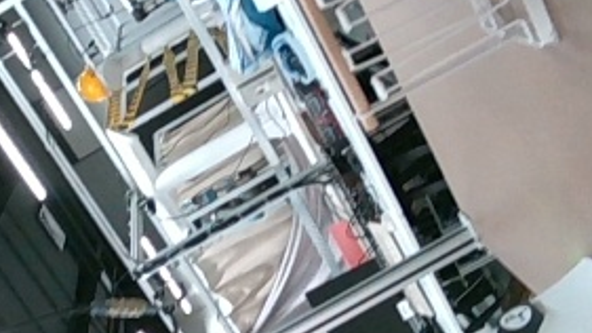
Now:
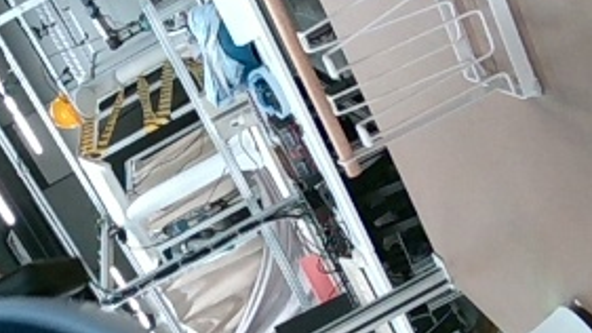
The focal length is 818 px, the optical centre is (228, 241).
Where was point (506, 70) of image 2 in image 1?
[522, 17]
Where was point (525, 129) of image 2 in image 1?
[544, 78]
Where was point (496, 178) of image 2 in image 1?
[517, 130]
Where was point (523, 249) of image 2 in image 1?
[547, 202]
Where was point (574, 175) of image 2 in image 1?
out of view
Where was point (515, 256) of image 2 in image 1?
[539, 209]
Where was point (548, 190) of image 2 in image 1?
[569, 140]
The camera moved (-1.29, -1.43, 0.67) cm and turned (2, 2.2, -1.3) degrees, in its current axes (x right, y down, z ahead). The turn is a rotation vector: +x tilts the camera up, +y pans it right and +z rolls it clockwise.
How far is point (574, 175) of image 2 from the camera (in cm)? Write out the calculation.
In image 1: out of view, so can't triangulate
Depth ≈ 75.7 cm
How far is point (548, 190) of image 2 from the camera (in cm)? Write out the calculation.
In image 1: (569, 140)
Lens distortion: small
Corrected for the turn = (569, 140) rotated by (-2, -2.2, 1.3) degrees = (533, 177)
Shift in x = 533 − 548 = -15 px
Pixels from centre = 533 − 228 = 305 px
Depth = (focal length × move right − pixels from centre × move ahead) / shift = (818 × (-1.29) − 305 × 0.67) / (-15) = (-1055.22 − 204.35) / (-15) = -1259.57 / (-15) = 84.0 cm
